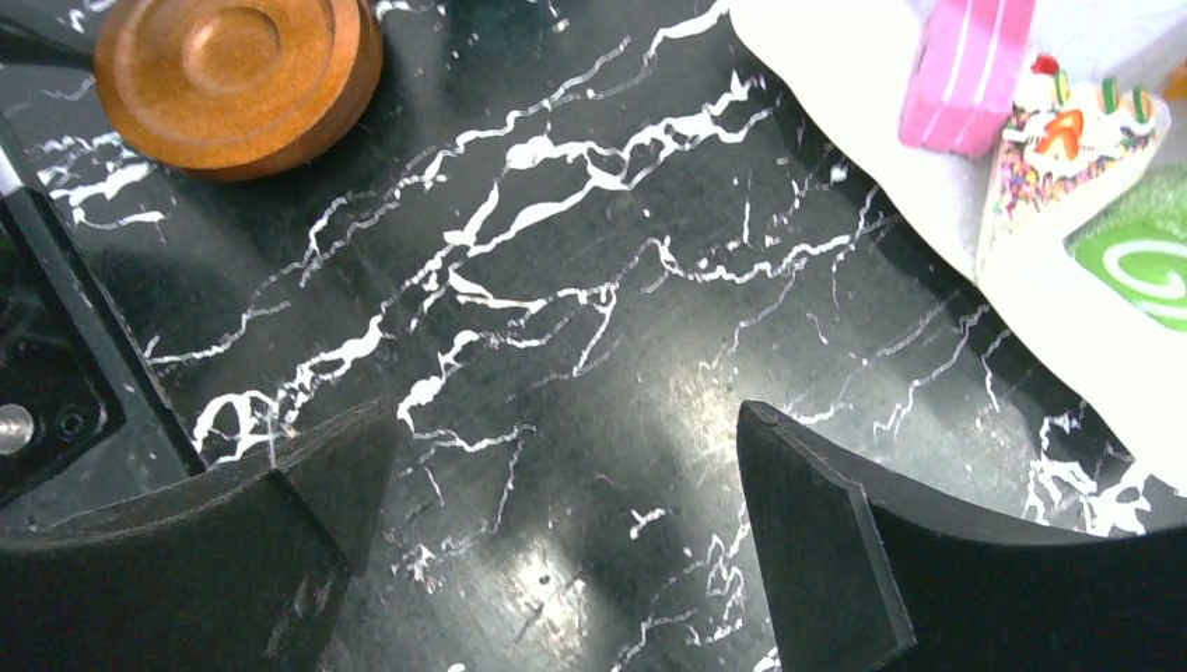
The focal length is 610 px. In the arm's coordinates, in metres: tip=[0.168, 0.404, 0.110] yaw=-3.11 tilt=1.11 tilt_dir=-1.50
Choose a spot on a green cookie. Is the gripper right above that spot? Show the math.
Green cookie: at (1131, 244)
Spot straight below the gripper: (592, 442)
Gap right in the picture ≈ 0.195 m
Gap up in the picture ≈ 0.065 m
Picture right, in the arm's axes = (cos(yaw), sin(yaw)) = (cos(-3.11), sin(-3.11)) = (-1.000, -0.032)
Picture up, in the arm's axes = (-sin(yaw), cos(yaw)) = (0.032, -1.000)
Move = gap right · picture right + gap up · picture up = 0.195 · (-1.000, -0.032) + 0.065 · (0.032, -1.000) = (-0.193, -0.071) m
Goal = tip + move = (0.168, 0.404) + (-0.193, -0.071) = (-0.025, 0.333) m
Length of the move = √((-0.193)² + (-0.071)²) = 0.206 m
Lined up (within 0.02 m)? 0.206 ≥ 0.02, so no
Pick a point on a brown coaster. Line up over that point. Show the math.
Brown coaster: at (237, 80)
Spot straight below the gripper: (592, 442)
Gap right in the picture ≈ -0.141 m
Gap up in the picture ≈ 0.144 m
Picture right, in the arm's axes = (cos(yaw), sin(yaw)) = (cos(-3.11), sin(-3.11)) = (-1.000, -0.032)
Picture up, in the arm's axes = (-sin(yaw), cos(yaw)) = (0.032, -1.000)
Move = gap right · picture right + gap up · picture up = -0.141 · (-1.000, -0.032) + 0.144 · (0.032, -1.000) = (0.146, -0.139) m
Goal = tip + move = (0.168, 0.404) + (0.146, -0.139) = (0.314, 0.265) m
Length of the move = √(0.146² + (-0.139)²) = 0.202 m
Already lined up (within 0.02 m)? 0.202 ≥ 0.02, so no
